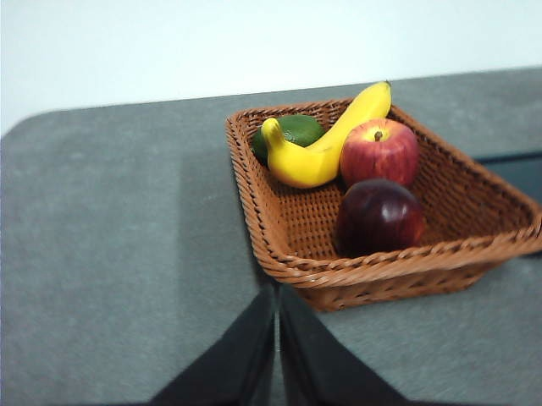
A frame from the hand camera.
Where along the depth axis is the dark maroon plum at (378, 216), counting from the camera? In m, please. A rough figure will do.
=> 0.26
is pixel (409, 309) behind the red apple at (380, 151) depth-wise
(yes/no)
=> No
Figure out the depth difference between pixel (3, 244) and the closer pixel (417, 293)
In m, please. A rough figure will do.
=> 0.07
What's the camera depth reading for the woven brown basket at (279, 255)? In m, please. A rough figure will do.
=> 0.22
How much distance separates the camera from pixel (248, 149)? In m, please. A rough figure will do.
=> 0.39
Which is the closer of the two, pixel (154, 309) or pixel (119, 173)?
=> pixel (154, 309)
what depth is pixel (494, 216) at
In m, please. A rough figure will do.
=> 0.28
